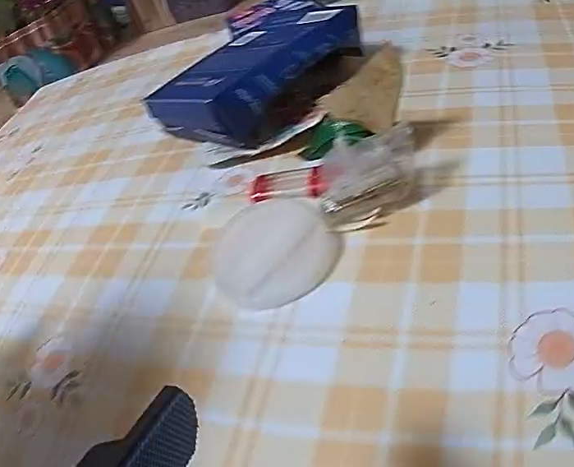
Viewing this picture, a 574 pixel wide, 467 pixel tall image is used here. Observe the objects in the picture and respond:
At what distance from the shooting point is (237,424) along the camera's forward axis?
0.204 metres

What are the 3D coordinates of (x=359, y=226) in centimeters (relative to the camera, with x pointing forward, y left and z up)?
(26.3, -3.8, 0.4)

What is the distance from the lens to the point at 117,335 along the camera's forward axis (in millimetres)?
270

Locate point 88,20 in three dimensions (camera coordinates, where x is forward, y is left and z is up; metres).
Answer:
(0.841, 0.390, 0.389)

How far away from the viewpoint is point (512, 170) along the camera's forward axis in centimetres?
25.9

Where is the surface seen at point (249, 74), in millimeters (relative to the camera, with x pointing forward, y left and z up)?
(327, 28, 105)

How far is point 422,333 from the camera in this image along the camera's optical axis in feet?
0.674

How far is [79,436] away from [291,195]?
179 mm

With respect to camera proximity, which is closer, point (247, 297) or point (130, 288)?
point (247, 297)

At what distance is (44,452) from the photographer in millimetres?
228

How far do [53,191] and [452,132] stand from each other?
1.159ft

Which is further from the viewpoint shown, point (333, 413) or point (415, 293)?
point (415, 293)

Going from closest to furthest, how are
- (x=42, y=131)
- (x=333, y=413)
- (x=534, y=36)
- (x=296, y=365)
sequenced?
(x=333, y=413) → (x=296, y=365) → (x=534, y=36) → (x=42, y=131)

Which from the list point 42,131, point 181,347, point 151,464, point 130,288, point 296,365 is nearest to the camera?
point 151,464

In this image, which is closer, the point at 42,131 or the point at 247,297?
the point at 247,297

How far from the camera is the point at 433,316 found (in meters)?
0.210

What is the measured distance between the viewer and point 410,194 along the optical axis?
272 mm

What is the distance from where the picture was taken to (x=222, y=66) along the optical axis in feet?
1.231

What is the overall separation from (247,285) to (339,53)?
231 millimetres

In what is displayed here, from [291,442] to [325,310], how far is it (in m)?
0.066

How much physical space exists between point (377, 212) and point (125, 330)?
0.153 meters

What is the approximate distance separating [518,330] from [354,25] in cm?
26.9

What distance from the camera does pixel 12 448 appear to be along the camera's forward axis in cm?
23.6
